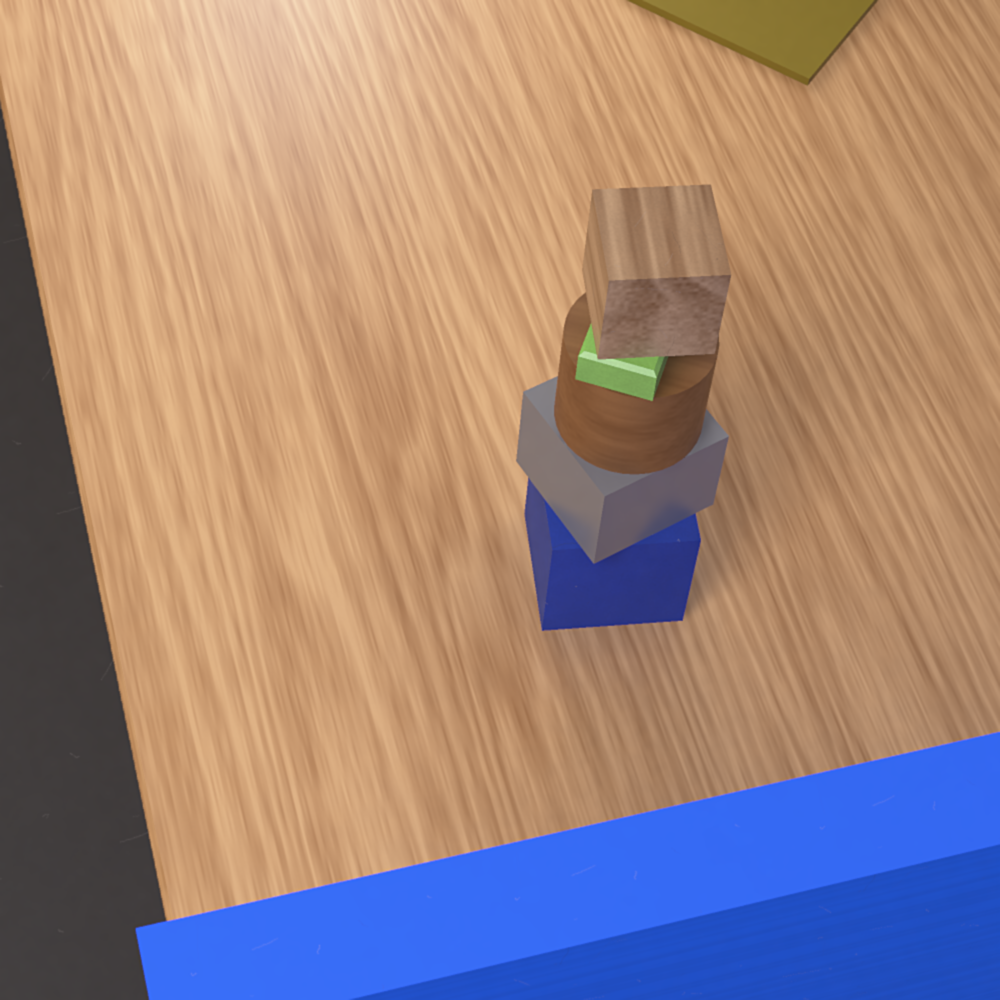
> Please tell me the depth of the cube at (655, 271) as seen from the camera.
0.642 meters
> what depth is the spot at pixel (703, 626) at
0.789 meters
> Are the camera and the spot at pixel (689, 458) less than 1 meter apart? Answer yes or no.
yes
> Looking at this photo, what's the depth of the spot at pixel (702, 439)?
0.723 meters
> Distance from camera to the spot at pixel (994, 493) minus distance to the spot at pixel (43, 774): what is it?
-0.604 meters
